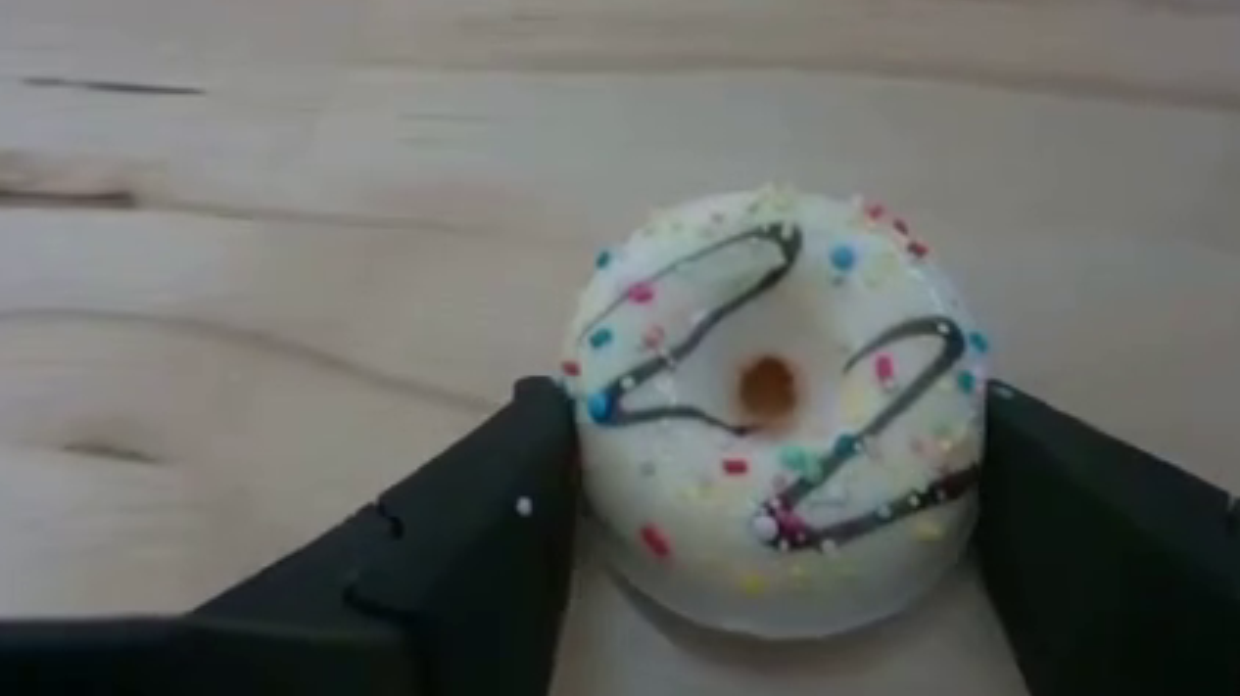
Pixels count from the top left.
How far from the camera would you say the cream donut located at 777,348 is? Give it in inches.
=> approximately 3.9 in
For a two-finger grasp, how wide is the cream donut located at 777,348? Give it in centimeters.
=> approximately 4.0 cm
